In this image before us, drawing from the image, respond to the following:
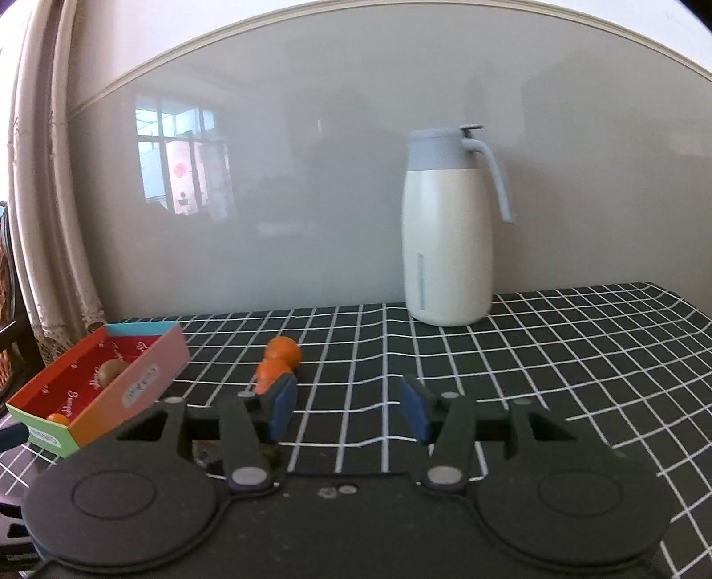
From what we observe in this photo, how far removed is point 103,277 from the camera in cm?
64.7

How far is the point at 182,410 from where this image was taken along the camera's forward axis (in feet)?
0.26

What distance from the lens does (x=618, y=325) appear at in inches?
14.41

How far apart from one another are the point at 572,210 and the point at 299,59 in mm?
547

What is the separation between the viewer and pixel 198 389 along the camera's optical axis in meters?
0.37

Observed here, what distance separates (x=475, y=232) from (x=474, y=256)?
32mm

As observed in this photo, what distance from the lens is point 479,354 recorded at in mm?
375

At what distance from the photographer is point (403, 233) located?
45.4 cm

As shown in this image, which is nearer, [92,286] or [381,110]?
[381,110]

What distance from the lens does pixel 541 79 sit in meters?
0.41

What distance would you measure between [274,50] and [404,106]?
10.08 inches

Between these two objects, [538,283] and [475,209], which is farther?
[538,283]

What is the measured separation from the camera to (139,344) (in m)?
0.44

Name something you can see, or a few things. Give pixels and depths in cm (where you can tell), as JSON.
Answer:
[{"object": "box", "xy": [133, 388], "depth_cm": 30.3}, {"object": "small orange", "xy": [57, 419]}, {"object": "kiwi", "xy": [111, 371], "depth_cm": 33.4}, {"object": "oranges", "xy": [277, 361], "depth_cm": 34.9}]

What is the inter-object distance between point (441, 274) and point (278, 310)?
29.4cm

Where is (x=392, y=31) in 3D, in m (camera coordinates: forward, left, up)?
(0.419, -0.073, 0.457)

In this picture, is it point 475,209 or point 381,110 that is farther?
point 381,110

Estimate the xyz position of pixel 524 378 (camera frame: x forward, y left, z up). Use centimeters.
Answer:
(31.5, -18.9, -8.2)
